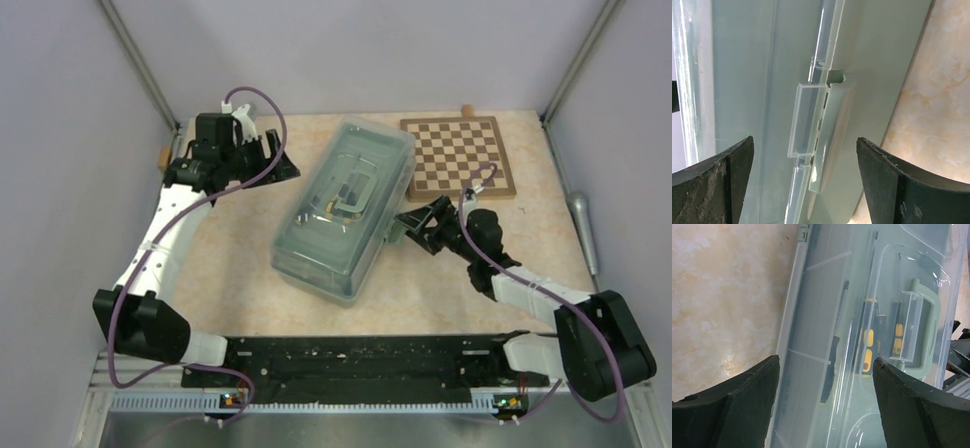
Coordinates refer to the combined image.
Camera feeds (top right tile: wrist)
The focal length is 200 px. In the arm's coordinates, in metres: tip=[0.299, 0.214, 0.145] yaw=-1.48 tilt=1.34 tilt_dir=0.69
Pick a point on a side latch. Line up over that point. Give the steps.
Side latch: pixel (806, 119)
Going straight down, the gripper lands at: (925, 137)
Error right in the image: about -0.020 m
Error up in the image: about 0.017 m
Image right, in the arm's axes = (cos(yaw), sin(yaw)) = (cos(-1.48), sin(-1.48)) = (0.091, -0.996)
Image up, in the arm's axes = (-sin(yaw), cos(yaw)) = (0.996, 0.091)
Move = error right * image right + error up * image up = -0.020 * (0.091, -0.996) + 0.017 * (0.996, 0.091) = (0.015, 0.021) m
Target = tip + move = (0.299, 0.214) + (0.015, 0.021) = (0.314, 0.235) m
Length of the move = sqrt(0.015^2 + 0.021^2) = 0.026 m
Already lined up (within 0.02 m)? 0.026 >= 0.02, so no
